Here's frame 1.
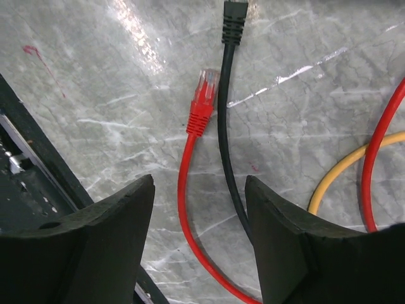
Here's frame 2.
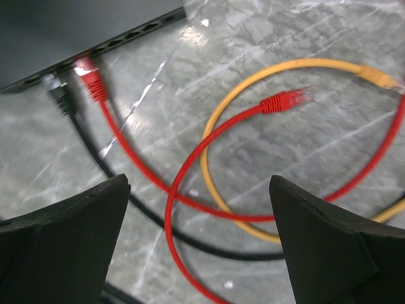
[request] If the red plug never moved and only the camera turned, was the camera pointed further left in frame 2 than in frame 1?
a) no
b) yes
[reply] b) yes
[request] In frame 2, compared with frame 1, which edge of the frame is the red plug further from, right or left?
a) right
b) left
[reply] b) left
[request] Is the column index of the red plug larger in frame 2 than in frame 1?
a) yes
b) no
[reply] a) yes
